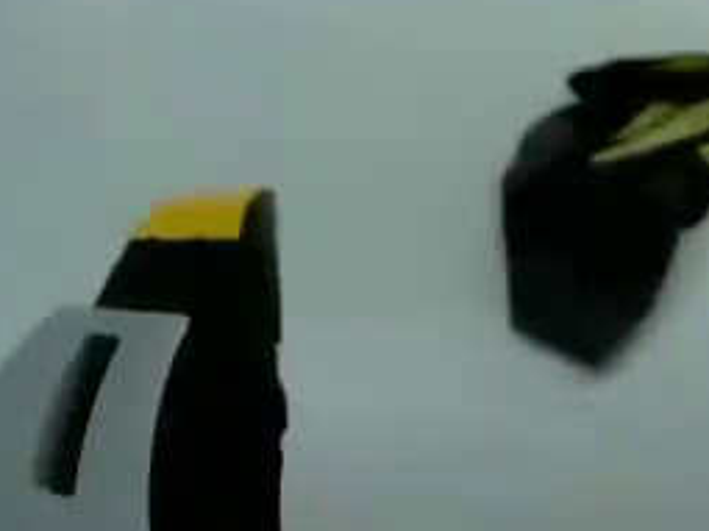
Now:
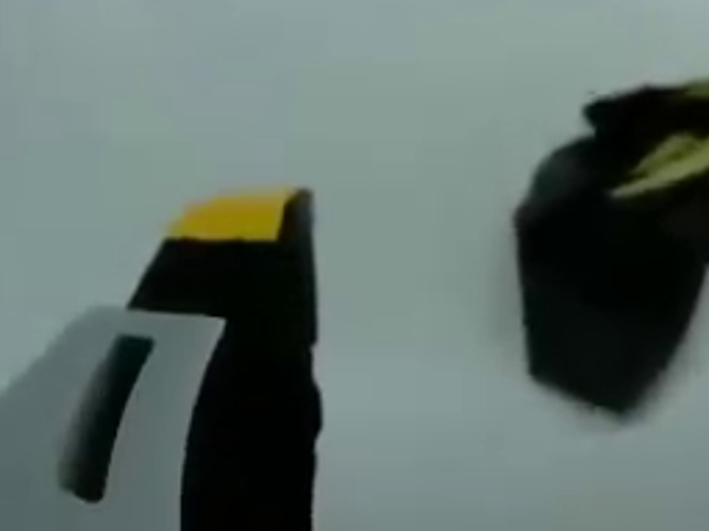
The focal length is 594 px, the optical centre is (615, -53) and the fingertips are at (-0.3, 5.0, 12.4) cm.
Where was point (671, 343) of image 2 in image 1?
[647, 304]
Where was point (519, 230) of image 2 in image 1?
[505, 193]
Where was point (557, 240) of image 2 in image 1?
[540, 202]
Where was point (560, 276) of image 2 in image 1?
[542, 237]
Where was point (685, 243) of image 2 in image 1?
[662, 207]
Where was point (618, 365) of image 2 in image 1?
[597, 323]
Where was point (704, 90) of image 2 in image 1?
[685, 62]
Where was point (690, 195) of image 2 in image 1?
[667, 162]
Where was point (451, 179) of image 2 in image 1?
[441, 145]
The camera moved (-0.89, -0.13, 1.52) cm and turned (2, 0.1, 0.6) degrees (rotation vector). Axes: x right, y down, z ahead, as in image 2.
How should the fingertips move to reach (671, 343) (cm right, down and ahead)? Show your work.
Match in image 1: (647, 304)
Lens distortion: too large to triangulate
Depth by eye ≈ 21.3 cm
Right of the camera ≈ 2.4 cm
Down from the camera ≈ 17.1 cm
From the fingertips = (right, down, depth) - fingertips = (2.4, 17.1, 21.3) - (-0.3, 5.0, 12.4) = (2.7, 12.1, 8.9) cm
Between the fingers? no
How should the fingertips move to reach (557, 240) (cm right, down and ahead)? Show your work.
Match in image 1: (540, 202)
Lens distortion: too large to triangulate
Depth by eye ≈ 23.9 cm
Right of the camera ≈ -2.6 cm
Down from the camera ≈ 13.0 cm
From the fingertips = (right, down, depth) - fingertips = (-2.6, 13.0, 23.9) - (-0.3, 5.0, 12.4) = (-2.3, 8.0, 11.5) cm
Between the fingers? no
